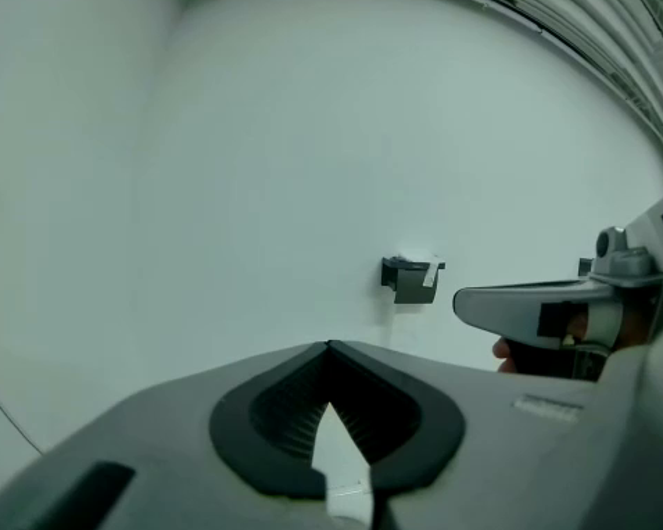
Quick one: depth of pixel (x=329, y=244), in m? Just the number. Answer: 0.677
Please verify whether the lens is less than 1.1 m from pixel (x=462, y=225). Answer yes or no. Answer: Yes
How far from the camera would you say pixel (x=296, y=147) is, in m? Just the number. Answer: 0.622
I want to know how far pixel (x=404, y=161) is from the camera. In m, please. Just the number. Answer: 0.638
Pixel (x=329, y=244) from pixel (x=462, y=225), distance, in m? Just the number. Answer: 0.479
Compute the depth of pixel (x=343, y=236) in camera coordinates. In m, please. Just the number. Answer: 0.674
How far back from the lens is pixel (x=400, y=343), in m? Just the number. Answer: 0.687
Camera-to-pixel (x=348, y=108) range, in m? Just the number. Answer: 0.604
